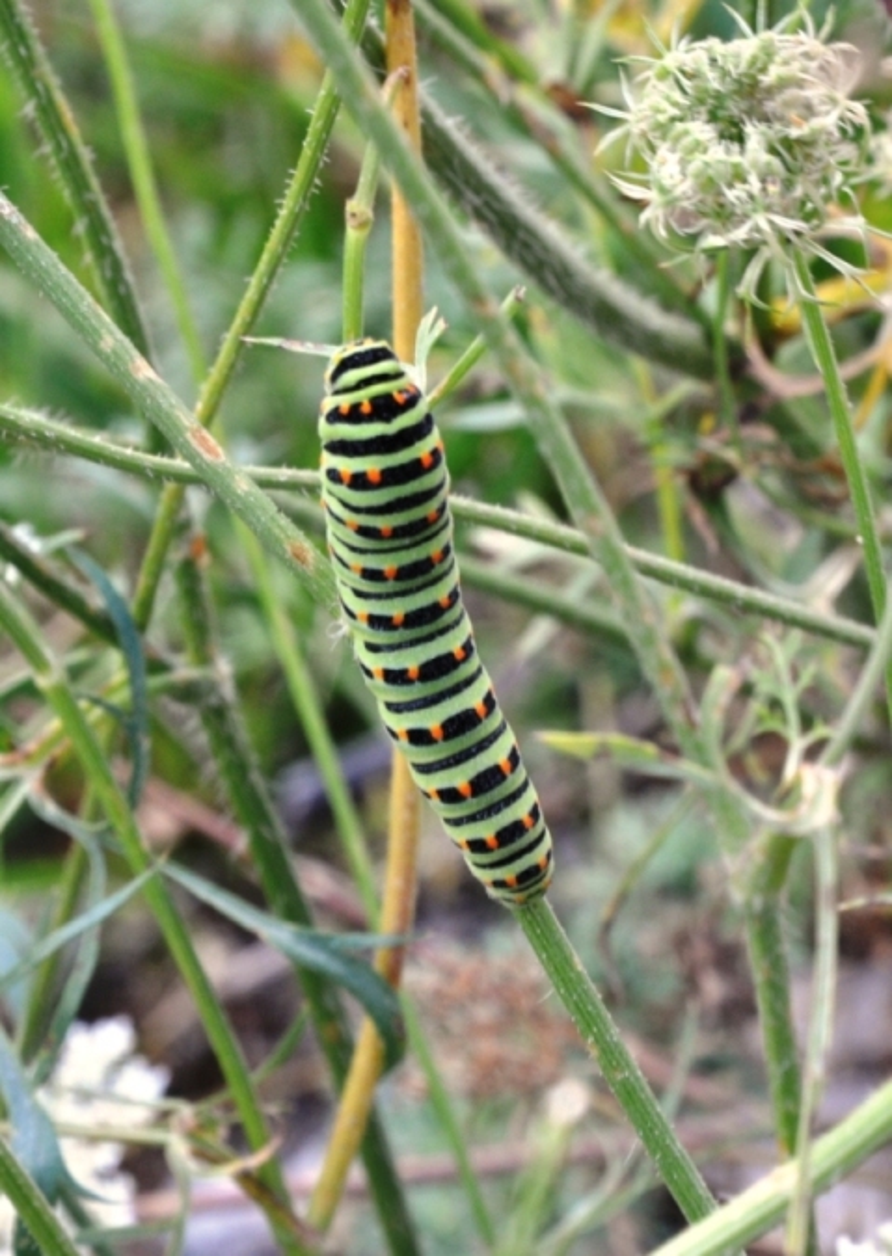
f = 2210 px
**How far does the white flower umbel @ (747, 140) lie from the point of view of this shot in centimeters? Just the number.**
15.8

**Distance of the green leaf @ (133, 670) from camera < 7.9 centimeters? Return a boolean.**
false

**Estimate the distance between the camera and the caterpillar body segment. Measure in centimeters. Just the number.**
15.0

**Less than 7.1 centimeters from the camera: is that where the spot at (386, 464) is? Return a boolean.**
false

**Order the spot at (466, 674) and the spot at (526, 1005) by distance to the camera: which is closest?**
spot at (466, 674)

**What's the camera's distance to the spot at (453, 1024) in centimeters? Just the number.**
27.1

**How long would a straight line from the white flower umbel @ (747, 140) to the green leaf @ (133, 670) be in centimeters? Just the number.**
7.1

